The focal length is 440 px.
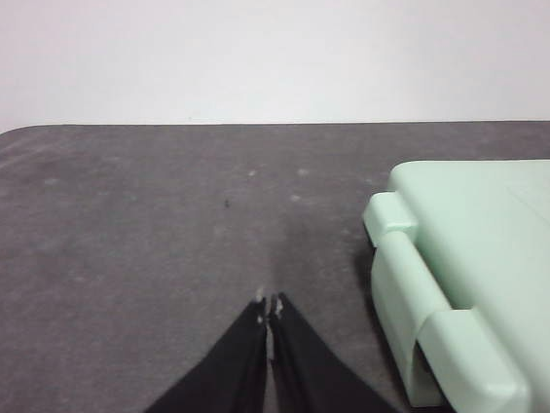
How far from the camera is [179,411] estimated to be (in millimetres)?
71

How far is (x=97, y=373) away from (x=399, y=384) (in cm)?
18.3

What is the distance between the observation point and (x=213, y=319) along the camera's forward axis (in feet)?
1.029

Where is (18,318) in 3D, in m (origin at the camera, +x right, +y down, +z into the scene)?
(-0.180, 0.078, 0.311)

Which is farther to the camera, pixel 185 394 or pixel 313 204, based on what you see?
pixel 313 204

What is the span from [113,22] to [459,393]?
2.048 feet

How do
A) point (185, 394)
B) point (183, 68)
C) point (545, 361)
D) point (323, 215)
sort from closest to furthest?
point (185, 394) → point (545, 361) → point (323, 215) → point (183, 68)

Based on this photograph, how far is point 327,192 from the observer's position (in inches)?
19.45

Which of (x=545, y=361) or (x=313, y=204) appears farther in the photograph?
(x=313, y=204)

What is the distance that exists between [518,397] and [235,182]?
381 mm

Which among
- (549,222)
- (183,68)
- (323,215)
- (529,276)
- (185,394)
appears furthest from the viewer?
(183,68)

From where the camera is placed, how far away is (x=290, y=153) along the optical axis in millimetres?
595

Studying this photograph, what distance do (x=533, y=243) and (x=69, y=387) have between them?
10.99 inches

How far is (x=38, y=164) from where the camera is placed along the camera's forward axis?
1.827ft

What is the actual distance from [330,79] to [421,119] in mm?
170

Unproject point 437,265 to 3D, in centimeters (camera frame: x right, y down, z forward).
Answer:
(9.3, 3.4, 25.4)

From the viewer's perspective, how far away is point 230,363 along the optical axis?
3.32 inches

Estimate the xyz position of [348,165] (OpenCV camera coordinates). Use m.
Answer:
(0.093, -0.053, 0.562)

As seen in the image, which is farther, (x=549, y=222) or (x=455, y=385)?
(x=549, y=222)

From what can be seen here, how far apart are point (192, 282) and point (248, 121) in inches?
15.98

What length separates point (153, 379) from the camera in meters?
0.268

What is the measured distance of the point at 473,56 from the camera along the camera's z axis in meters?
0.685

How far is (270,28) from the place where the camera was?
641mm
